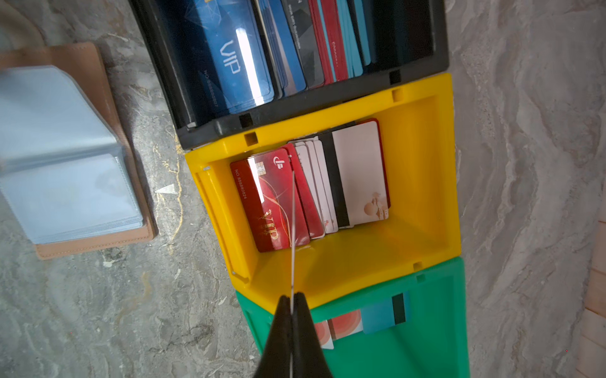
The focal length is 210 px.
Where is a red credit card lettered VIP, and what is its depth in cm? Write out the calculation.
Location: (262, 174)
Edges: (257, 154), (282, 248)
Size in the image = sqrt((282 - 257)**2 + (248 - 154)**2) = 97 px
Actual size ~ 8.6 cm
Distance = focal length * actual size / size in the image = 210 * 8.6 / 97 = 18.6 cm
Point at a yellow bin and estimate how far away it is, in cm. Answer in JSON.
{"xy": [375, 252], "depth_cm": 17.2}
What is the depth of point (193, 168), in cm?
16.1
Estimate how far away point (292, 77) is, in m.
0.17
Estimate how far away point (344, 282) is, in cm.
15.5
